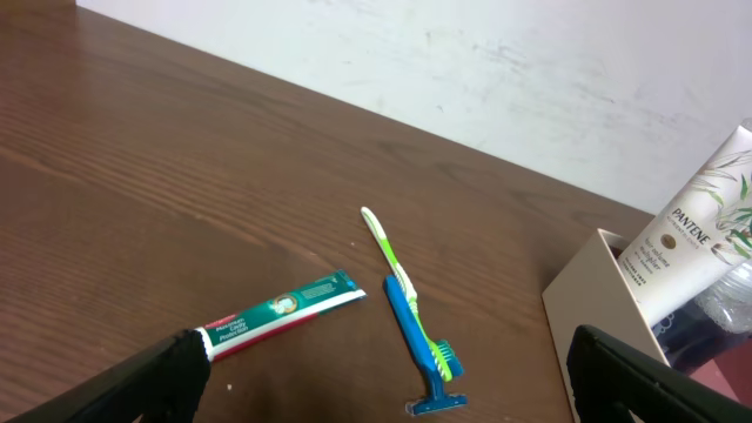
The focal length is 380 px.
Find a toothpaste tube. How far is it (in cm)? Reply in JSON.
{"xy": [252, 324], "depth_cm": 23.9}
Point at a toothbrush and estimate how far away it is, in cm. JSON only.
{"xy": [444, 358], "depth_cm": 27.4}
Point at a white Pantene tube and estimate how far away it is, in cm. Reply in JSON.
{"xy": [693, 244], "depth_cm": 24.9}
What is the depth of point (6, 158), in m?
0.307
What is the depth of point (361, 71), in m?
0.568
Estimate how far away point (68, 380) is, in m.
0.204
